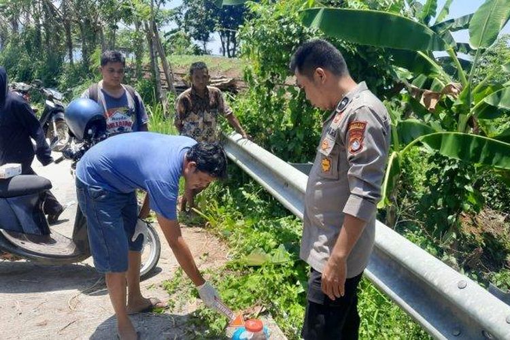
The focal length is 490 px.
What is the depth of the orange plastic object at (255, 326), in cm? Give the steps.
Edges: (244, 325), (263, 325)
True span ≈ 10.8 cm
Span in pixels = 263 - 244 = 19 px
Depth = focal length * true span / span in pixels = 490 * 10.8 / 19 = 278.5 cm
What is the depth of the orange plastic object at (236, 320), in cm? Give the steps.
Edges: (229, 322), (244, 322)
True span ≈ 9.0 cm
Span in pixels = 244 - 229 = 15 px
Depth = focal length * true span / span in pixels = 490 * 9.0 / 15 = 294.0 cm
